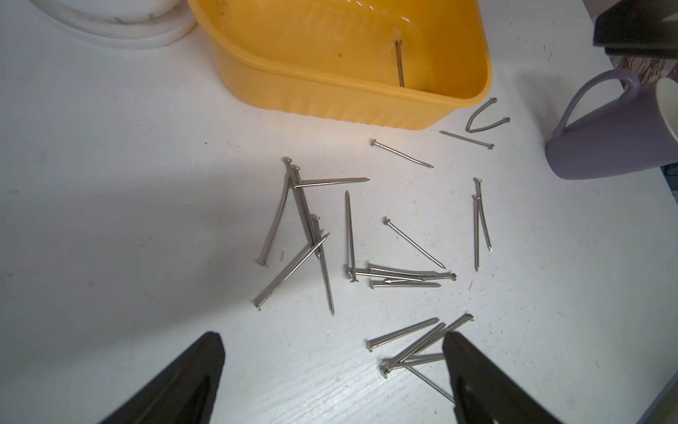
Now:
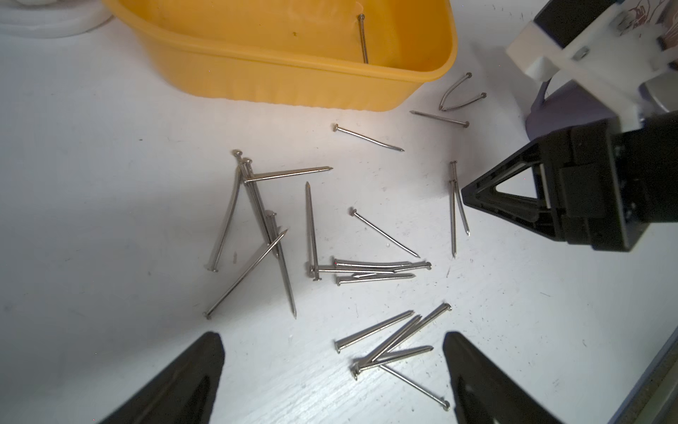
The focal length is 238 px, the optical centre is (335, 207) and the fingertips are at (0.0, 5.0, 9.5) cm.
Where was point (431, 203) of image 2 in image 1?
[456, 218]
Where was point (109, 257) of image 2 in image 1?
[176, 246]
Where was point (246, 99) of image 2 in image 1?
[298, 112]
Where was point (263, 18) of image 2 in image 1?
[313, 39]
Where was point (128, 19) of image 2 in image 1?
[213, 35]
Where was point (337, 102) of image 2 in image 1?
[377, 120]
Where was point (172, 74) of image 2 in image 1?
[236, 86]
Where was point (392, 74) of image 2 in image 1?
[429, 98]
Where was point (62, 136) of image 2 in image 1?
[141, 135]
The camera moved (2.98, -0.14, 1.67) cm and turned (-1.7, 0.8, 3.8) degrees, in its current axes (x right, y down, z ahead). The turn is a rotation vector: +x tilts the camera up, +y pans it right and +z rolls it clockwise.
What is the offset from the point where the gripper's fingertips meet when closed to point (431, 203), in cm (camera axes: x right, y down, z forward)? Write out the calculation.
Match in image 1: (456, 218)
Lens distortion: small
Corrected for the turn = (456, 218) rotated by (1.7, -0.8, -3.8) degrees = (452, 203)
Shift in x = 452 - 431 = 21 px
Pixels from centre = 452 - 335 = 117 px
Depth = (focal length × move right - pixels from centre × move ahead) / shift = (238 × 2.98 - 117 × 1.67) / 21 = (709.24 - 195.39) / 21 = 513.85 / 21 = 24.5 cm
Right of the camera = (x - centre x) × depth / focal length = (431 - 335) × 24.5 / 238 = 9.9 cm
Down from the camera = (y - centre y) × depth / focal length = (203 - 207) × 24.5 / 238 = -0.4 cm
Offset = (right, down, depth) - fingertips = (9.9, -0.4, 24.5) - (0.0, 5.0, 9.5) = (9.9, -5.4, 15.0) cm
Is that point where the fingertips would close? no
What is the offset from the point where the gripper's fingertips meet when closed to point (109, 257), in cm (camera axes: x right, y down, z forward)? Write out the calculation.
Match in image 1: (176, 246)
Lens distortion: small
Corrected for the turn = (176, 246) rotated by (1.7, -0.8, -3.8) degrees = (175, 250)
Shift in x = 175 - 109 = 66 px
Pixels from centre = 175 - 335 = -160 px
Depth = (focal length × move right - pixels from centre × move ahead) / shift = (238 × 2.98 - (-160) × 1.67) / 66 = (709.24 - (-267.2)) / 66 = 976.44 / 66 = 14.8 cm
Right of the camera ≈ -14.1 cm
Down from the camera ≈ 2.9 cm
Offset = (right, down, depth) - fingertips = (-14.1, 2.9, 14.8) - (0.0, 5.0, 9.5) = (-14.1, -2.1, 5.3) cm
Is that point where the fingertips would close? no
